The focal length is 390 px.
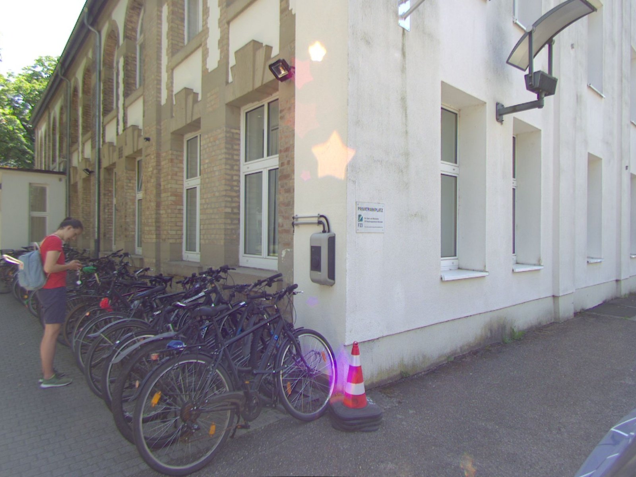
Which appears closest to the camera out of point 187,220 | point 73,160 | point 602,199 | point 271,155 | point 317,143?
point 317,143

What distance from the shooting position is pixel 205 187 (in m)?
6.07

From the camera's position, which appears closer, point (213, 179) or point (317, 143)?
point (317, 143)

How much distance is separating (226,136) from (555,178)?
579 centimetres

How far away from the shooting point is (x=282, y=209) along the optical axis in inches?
181

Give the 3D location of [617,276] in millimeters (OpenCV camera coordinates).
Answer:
(7447, 913, 10055)

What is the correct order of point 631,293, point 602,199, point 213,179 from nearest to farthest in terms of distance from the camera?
point 213,179
point 602,199
point 631,293

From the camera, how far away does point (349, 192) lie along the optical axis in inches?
146

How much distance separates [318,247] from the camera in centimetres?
378

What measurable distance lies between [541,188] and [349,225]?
476cm

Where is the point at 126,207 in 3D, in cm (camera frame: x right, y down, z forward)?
(-464, -73, 940)

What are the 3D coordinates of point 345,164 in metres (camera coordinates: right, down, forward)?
(0.25, -0.67, 3.70)

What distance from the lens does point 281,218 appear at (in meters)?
4.61

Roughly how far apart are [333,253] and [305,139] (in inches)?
48.2

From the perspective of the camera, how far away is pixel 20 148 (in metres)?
26.4

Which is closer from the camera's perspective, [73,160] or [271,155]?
[271,155]

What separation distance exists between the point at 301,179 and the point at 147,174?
494 cm

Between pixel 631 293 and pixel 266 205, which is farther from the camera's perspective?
pixel 631 293

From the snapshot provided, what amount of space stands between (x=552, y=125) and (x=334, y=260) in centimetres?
566

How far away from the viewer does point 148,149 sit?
307 inches

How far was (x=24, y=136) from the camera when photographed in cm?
3283

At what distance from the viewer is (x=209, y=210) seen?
5998 mm

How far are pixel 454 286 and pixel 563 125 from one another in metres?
4.35
